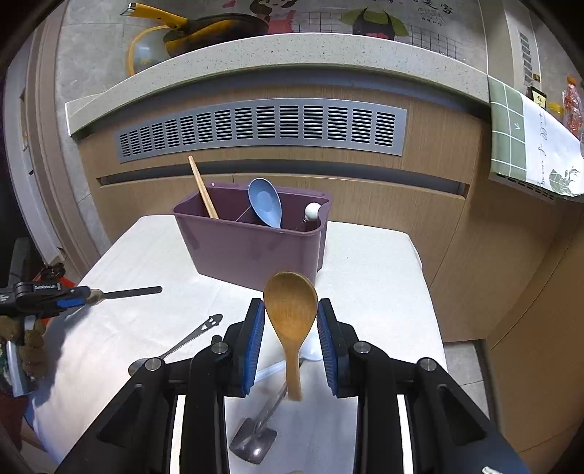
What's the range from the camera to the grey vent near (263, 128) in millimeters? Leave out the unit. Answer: 323
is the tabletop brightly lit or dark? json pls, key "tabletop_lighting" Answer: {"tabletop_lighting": "bright"}
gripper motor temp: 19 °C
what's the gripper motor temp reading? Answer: The gripper motor temp reads 19 °C.
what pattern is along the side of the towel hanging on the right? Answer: It has a green checked pattern.
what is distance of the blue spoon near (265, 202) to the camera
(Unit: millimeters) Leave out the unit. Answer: 272
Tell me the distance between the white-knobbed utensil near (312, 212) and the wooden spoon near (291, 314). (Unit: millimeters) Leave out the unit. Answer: 156
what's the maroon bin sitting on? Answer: The maroon bin is sitting on the white tabletop.
